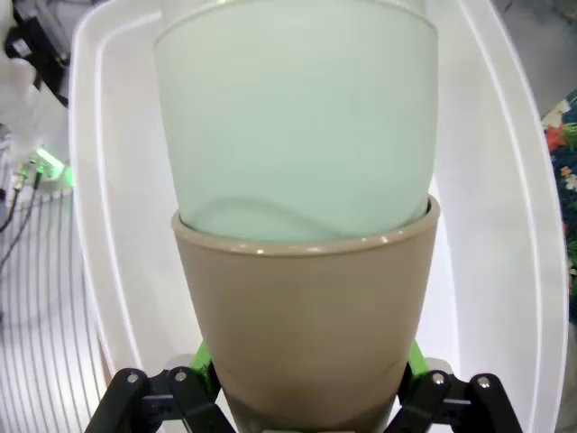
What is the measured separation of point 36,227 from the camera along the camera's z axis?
53.0 centimetres

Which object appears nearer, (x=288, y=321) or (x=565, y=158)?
(x=288, y=321)

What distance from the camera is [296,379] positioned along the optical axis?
7.5 cm

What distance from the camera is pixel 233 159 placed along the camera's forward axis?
6.0cm

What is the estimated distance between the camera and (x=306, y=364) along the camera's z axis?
72mm

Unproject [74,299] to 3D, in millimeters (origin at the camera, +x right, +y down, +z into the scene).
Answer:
(-393, 126, 494)

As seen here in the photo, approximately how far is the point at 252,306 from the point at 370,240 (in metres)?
0.028

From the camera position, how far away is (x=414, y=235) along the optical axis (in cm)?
6.7

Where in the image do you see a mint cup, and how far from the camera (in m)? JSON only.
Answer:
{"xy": [297, 116], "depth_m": 0.054}

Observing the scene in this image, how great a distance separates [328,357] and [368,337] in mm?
10

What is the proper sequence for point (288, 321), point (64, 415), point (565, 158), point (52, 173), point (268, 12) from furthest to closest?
point (52, 173)
point (64, 415)
point (565, 158)
point (288, 321)
point (268, 12)

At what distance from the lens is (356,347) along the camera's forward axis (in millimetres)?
72

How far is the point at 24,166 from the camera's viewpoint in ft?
1.635

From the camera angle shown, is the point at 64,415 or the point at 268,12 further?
the point at 64,415

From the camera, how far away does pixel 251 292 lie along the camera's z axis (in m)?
0.066

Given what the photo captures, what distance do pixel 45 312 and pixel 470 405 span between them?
665mm

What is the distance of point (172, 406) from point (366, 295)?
0.070 metres

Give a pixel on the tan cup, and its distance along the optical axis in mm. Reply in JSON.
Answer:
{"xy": [306, 316], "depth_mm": 66}

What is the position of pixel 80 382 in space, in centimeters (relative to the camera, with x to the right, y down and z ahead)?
(-37.1, 27.0, 44.9)
